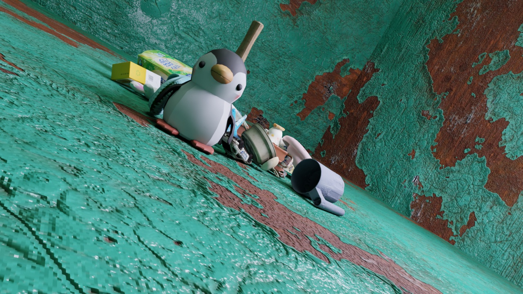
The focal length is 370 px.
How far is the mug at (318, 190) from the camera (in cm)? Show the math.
Endpoints: (291, 177), (344, 211)
Actual span ~ 14.6 cm
Span in pixels = sqrt((344 - 291)**2 + (211 - 177)**2) = 63 px
Depth = focal length * actual span / span in pixels = 370 * 14.6 / 63 = 85.7 cm
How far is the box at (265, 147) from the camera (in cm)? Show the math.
Endpoints: (244, 130), (284, 176)
Actual span ~ 15.2 cm
Span in pixels = sqrt((284 - 244)**2 + (176 - 130)**2) = 61 px
Depth = focal length * actual span / span in pixels = 370 * 15.2 / 61 = 92.2 cm
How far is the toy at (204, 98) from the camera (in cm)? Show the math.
Endpoints: (211, 50), (211, 146)
Actual span ~ 18.6 cm
Span in pixels = 146 - 50 = 96 px
Depth = focal length * actual span / span in pixels = 370 * 18.6 / 96 = 71.7 cm
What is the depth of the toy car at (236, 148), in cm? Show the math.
Endpoints: (221, 141), (251, 156)
Actual span ~ 7.3 cm
Span in pixels = sqrt((251 - 221)**2 + (156 - 141)**2) = 34 px
Depth = focal length * actual span / span in pixels = 370 * 7.3 / 34 = 79.4 cm
